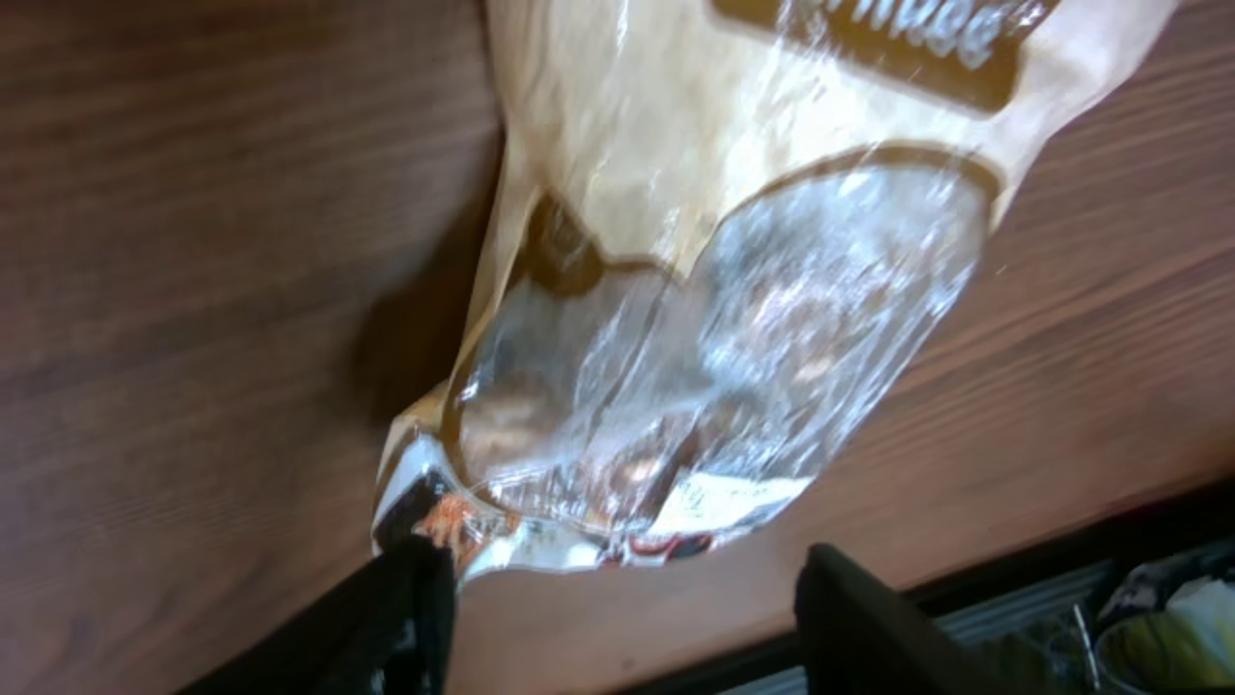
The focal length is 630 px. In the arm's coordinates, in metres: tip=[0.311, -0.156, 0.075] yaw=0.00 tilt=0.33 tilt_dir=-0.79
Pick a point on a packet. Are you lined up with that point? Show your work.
Packet: at (774, 151)
Where the gripper would land: (553, 335)
Offset right in the picture ≈ 0.044 m
Offset up in the picture ≈ 0.039 m
Picture right, in the arm's axes = (cos(yaw), sin(yaw)) = (cos(0.00), sin(0.00)) = (1.000, 0.000)
Picture up, in the arm's axes = (-sin(yaw), cos(yaw)) = (0.000, 1.000)
Move = offset right × picture right + offset up × picture up = 0.044 × (1.000, 0.000) + 0.039 × (0.000, 1.000) = (0.044, 0.039) m
New position = tip + move = (0.311, -0.156) + (0.044, 0.039) = (0.355, -0.117) m
Length of the move = √(0.044² + 0.039²) = 0.059 m
Lined up (within 0.02 m)? 0.059 ≥ 0.02, so no
